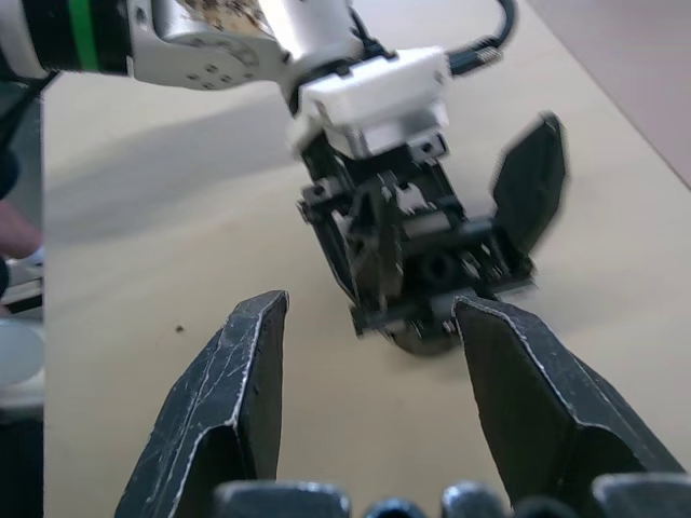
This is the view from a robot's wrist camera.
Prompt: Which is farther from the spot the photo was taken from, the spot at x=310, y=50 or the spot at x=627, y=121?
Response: The spot at x=627, y=121

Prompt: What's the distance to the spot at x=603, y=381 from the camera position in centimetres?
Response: Around 6.5 cm

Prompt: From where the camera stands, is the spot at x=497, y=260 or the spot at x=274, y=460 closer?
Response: The spot at x=274, y=460

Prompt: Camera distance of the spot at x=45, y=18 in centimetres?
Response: Around 19.5 cm

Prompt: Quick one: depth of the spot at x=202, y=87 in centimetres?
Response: Around 23.3 cm

